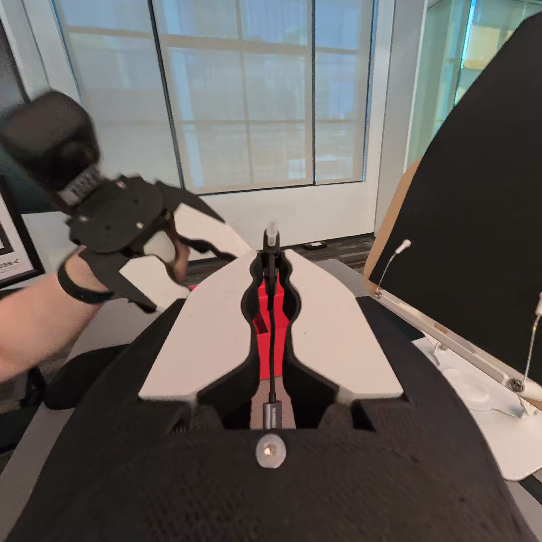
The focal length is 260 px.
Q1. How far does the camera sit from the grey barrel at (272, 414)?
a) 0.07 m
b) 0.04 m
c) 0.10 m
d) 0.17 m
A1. d

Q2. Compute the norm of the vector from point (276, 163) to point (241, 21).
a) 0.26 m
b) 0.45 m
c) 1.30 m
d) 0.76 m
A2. c

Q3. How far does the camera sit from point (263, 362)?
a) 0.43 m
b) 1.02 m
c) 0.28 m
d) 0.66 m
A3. a

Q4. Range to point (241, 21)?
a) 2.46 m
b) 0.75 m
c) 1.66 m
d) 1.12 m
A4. a

